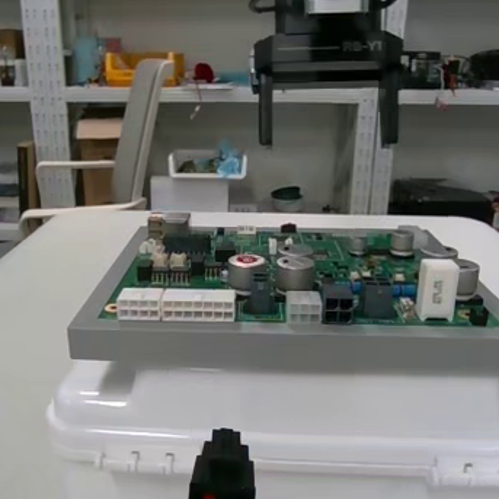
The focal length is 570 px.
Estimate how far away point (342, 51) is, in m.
0.427
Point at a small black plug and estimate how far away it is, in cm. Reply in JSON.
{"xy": [220, 482], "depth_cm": 12.0}
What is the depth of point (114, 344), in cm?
24.0
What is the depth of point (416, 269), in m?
0.305
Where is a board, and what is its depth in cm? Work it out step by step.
Position in the image: (306, 296)
Opposite edges: (94, 289), (497, 298)
Apparent size = √((497 − 94)² + (298 − 289)²) = 403 px
Actual size ≈ 19.3 cm
Distance = focal length × actual size / apparent size = 570 × 19.3 / 403 = 27.3 cm
